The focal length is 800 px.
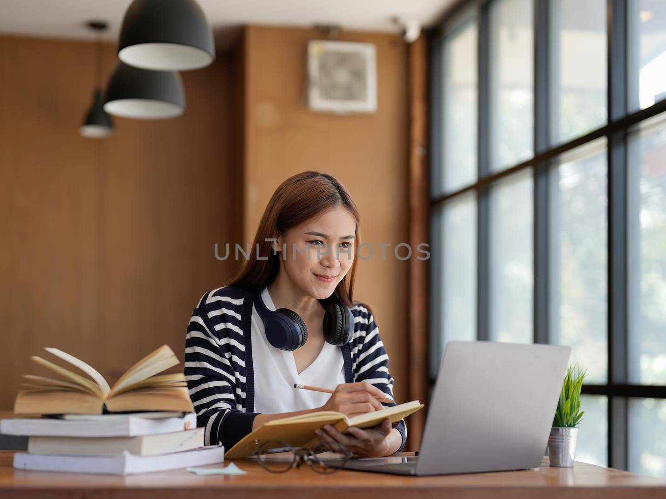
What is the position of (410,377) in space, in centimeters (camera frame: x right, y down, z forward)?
(45, 75, 466)

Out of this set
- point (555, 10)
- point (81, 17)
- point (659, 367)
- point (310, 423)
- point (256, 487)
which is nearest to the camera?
point (256, 487)

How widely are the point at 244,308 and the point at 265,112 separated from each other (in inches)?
115

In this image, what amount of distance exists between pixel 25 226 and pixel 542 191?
3.15 m

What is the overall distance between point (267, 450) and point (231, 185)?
3.90m

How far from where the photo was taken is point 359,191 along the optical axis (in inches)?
186

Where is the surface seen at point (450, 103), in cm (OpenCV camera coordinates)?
(68, -84, 460)

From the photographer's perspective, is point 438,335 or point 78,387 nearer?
point 78,387

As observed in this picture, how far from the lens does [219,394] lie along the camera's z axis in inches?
65.7

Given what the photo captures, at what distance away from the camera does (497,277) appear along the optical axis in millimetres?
4006

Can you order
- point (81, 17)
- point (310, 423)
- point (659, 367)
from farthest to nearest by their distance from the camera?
1. point (81, 17)
2. point (659, 367)
3. point (310, 423)

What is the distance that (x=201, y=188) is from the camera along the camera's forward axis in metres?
5.13

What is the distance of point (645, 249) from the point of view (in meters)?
2.76

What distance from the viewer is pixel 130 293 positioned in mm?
4996

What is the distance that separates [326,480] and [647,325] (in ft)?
6.43

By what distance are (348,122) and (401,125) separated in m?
0.33

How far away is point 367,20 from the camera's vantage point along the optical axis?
4636 mm

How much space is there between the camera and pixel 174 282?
5047mm

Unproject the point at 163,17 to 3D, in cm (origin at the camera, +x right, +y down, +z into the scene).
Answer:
(-52, -71, 243)

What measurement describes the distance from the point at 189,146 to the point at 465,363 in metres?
4.17

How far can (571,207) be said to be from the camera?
330 cm

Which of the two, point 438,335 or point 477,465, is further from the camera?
point 438,335

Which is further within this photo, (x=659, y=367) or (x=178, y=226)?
(x=178, y=226)
